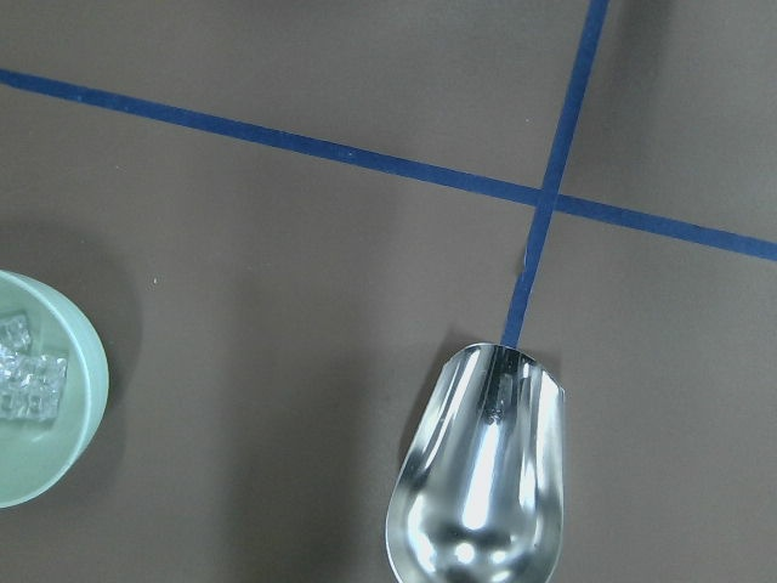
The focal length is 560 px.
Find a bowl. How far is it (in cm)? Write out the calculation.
Pixel: (67, 456)
Opposite edges: (54, 289), (54, 485)
Apparent span = 485 - 289 = 196 px
Physical span ~ 10.9 cm
Distance from the camera = focal length * physical span / apparent span = 560 * 10.9 / 196 = 31.1 cm
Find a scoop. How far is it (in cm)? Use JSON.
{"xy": [480, 498], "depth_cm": 31.7}
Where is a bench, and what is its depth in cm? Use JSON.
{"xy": [268, 243], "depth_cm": 34.1}
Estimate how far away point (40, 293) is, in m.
0.305
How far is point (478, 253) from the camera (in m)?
0.333
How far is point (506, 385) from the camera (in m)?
0.324
